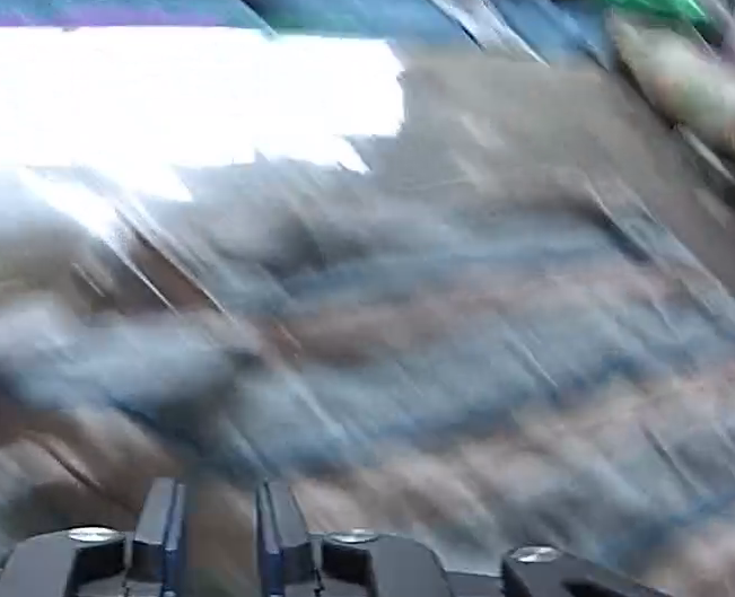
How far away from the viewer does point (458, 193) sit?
37.4 cm
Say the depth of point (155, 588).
9.6 cm
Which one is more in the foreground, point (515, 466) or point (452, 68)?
Point (515, 466)
